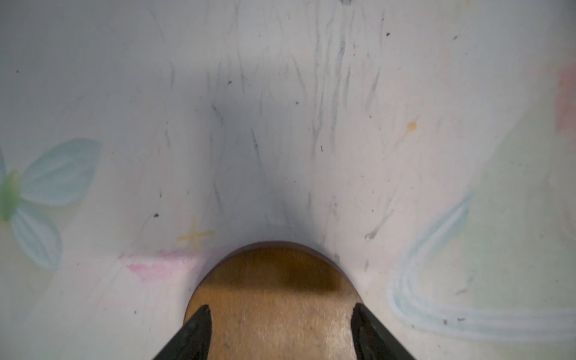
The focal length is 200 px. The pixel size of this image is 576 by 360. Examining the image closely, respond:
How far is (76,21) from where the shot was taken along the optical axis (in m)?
0.120

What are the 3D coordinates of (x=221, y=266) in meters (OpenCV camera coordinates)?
(-0.035, 0.039, 0.120)

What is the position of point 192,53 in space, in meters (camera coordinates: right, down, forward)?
(-0.051, -0.077, 0.117)

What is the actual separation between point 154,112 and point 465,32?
0.176 meters

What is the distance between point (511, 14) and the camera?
0.104m

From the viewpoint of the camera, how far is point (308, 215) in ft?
0.392

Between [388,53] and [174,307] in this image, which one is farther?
[174,307]

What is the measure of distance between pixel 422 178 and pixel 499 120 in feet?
0.156

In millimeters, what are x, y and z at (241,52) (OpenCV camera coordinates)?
(-23, -76, 115)

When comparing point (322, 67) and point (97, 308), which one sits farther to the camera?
point (97, 308)

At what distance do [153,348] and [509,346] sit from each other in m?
0.220

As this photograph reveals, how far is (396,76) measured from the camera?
0.361 ft

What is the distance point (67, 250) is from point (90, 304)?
37mm

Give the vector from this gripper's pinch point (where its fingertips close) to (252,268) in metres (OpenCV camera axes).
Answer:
(-0.015, -0.012, 0.024)

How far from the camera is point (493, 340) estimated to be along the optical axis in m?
0.118

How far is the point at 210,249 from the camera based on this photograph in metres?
0.126

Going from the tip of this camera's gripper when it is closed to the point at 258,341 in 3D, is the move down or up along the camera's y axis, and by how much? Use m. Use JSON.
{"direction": "down", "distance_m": 0.029}

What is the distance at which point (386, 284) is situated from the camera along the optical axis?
120 millimetres

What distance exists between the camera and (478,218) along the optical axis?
11.3 centimetres

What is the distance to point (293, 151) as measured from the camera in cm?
11.7

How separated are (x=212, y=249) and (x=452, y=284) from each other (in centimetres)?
14.3

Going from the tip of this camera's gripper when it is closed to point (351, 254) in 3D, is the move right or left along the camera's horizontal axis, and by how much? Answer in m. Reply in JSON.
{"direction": "right", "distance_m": 0.043}

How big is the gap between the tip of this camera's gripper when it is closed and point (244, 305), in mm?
33

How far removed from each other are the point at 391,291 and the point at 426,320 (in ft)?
0.086
